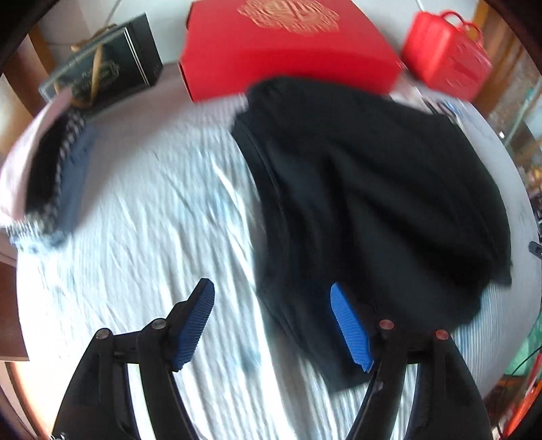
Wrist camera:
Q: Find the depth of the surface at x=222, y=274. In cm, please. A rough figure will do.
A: about 20cm
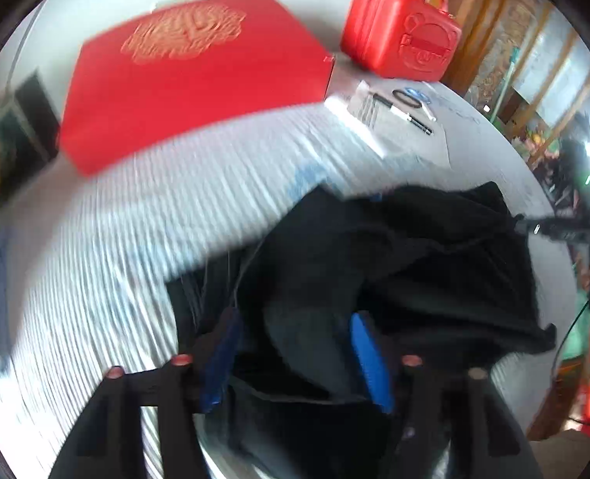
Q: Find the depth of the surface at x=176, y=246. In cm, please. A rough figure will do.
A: about 19cm
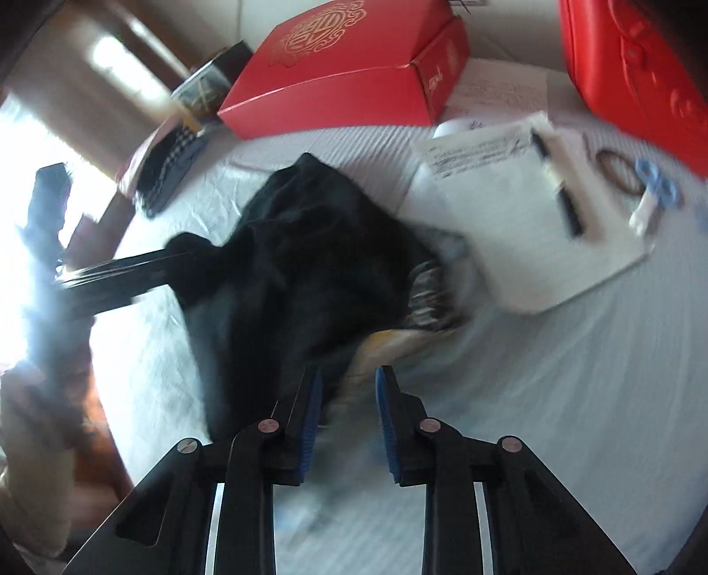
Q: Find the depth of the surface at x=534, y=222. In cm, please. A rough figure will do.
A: about 15cm
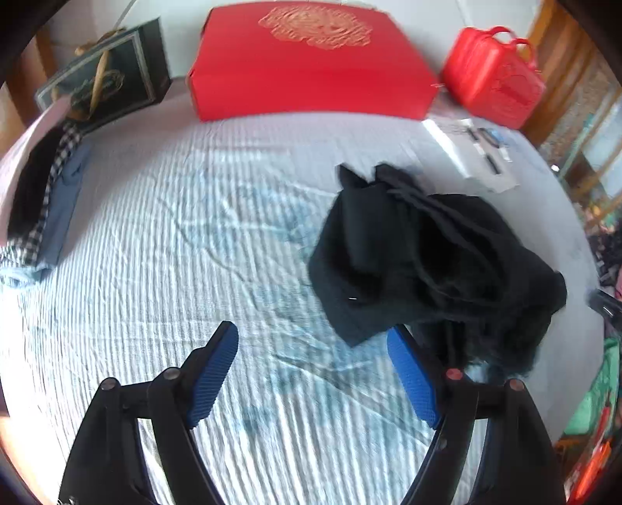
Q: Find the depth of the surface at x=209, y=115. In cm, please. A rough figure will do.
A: about 26cm
